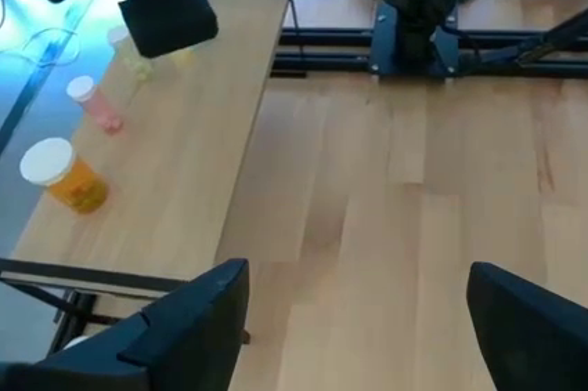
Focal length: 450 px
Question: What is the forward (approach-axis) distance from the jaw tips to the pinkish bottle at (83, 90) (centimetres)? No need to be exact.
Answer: approx. 35 cm

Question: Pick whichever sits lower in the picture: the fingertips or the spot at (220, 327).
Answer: the spot at (220, 327)

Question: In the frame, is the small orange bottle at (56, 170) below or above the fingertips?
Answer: above

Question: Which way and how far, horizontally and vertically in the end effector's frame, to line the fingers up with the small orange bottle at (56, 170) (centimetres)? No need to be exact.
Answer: left by 24 cm, down by 5 cm

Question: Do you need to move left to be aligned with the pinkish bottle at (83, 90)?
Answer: yes

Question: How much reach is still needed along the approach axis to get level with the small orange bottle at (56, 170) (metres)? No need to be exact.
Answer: approx. 0.28 m

